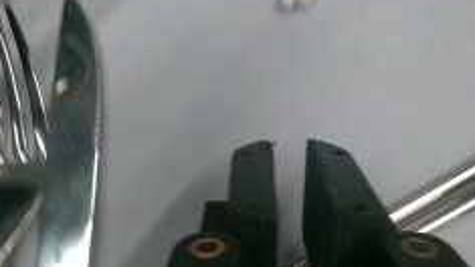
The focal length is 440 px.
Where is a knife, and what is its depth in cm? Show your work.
Location: (71, 142)
Opposite edges: (47, 151), (97, 153)
Span in the image = √((97 − 47)² + (153 − 151)²) = 50 px
Real span ≈ 1.4 cm
Distance from the camera = focal length × real span ÷ span in the image = 440 × 1.4 ÷ 50 = 12.3 cm
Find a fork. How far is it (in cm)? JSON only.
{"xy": [3, 138], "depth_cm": 12.3}
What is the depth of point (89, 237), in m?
0.11
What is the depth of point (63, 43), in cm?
13.5
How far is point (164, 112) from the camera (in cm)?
12.8
